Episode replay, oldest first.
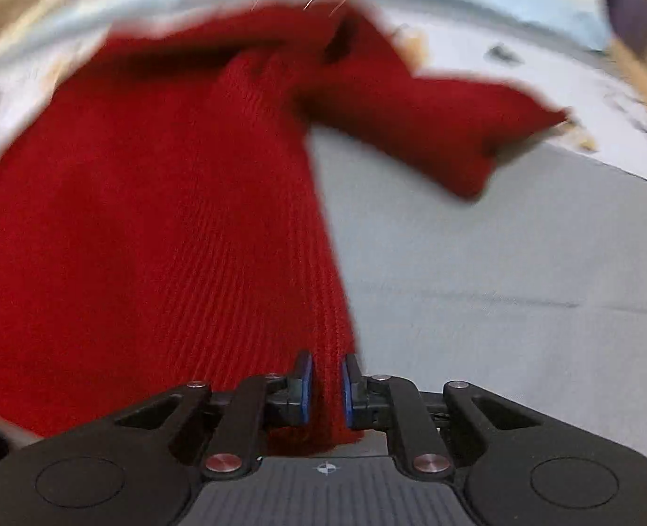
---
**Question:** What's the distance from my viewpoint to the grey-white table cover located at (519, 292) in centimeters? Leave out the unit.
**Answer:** 23.9

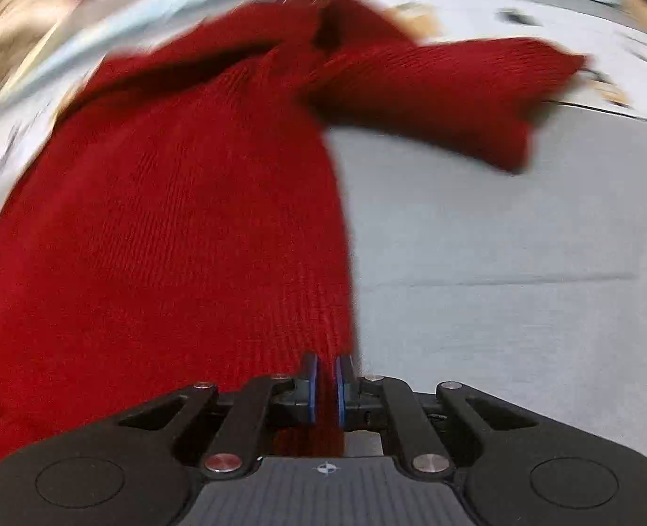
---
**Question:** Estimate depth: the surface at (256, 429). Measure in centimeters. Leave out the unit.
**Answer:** 6.8

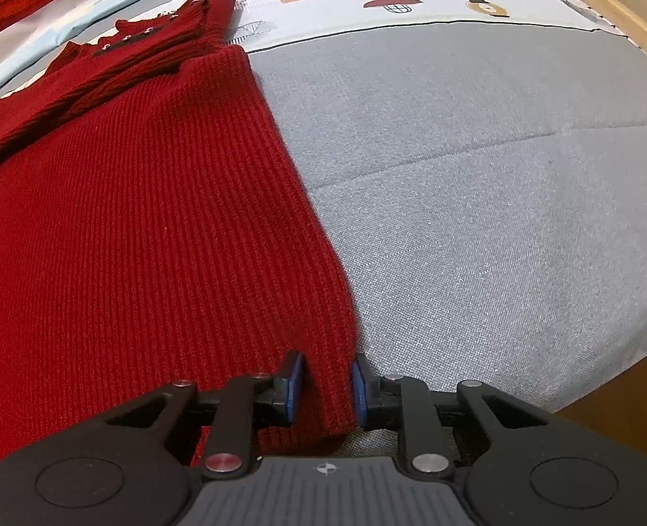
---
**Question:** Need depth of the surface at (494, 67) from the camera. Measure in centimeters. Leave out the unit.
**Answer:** 27.6

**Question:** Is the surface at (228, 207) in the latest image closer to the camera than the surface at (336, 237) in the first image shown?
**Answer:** Yes.

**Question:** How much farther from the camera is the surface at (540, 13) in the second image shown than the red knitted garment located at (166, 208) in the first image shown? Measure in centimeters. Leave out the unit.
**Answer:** 15.2

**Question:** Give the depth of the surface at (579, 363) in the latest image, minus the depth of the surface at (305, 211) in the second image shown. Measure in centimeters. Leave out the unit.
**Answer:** -7.3

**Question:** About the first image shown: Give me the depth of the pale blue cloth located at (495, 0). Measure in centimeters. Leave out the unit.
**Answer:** 52.5

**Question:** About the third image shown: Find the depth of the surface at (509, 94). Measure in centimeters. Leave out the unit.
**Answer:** 25.5

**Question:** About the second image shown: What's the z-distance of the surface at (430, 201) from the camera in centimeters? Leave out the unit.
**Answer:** 23.9

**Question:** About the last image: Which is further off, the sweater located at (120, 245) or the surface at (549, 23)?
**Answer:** surface at (549, 23)

